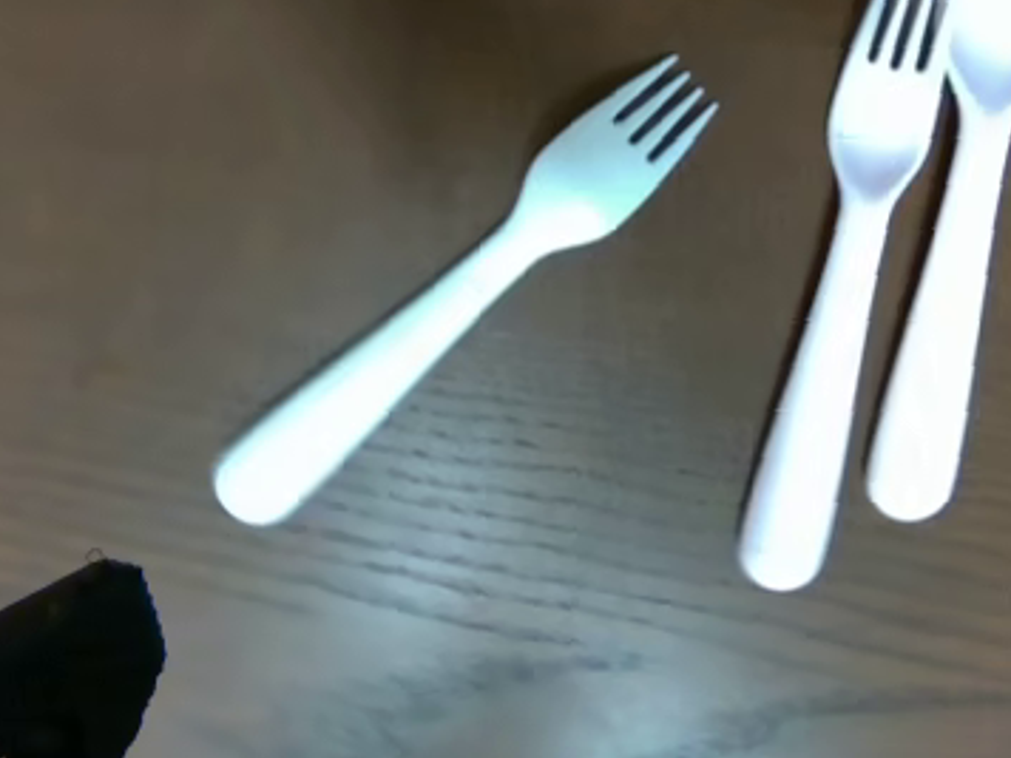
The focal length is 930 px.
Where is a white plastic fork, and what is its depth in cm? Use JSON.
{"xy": [600, 171], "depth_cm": 22.3}
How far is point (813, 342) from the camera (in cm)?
23.7
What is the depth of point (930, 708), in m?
0.254
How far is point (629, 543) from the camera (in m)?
0.244
